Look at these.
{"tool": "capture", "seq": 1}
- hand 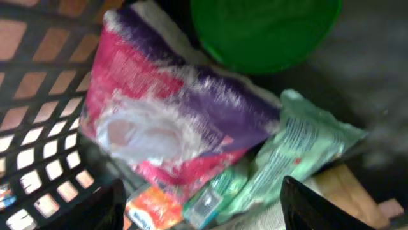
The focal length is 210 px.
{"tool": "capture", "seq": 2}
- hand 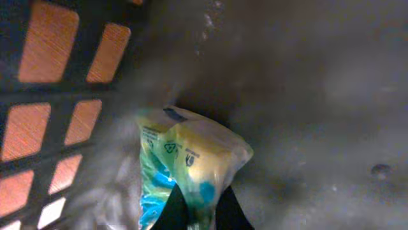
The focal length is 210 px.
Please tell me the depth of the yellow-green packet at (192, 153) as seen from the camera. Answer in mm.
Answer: 78 millimetres.
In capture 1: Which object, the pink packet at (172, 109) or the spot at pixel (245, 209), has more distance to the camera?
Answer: The spot at pixel (245, 209).
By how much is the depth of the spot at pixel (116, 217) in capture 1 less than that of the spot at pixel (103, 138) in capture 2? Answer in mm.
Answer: 29 millimetres.
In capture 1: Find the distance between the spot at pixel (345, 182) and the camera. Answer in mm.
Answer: 151 millimetres.
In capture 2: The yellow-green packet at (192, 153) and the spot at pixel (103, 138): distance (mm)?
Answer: 66 millimetres.
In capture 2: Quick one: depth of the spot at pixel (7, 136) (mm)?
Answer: 73 millimetres.
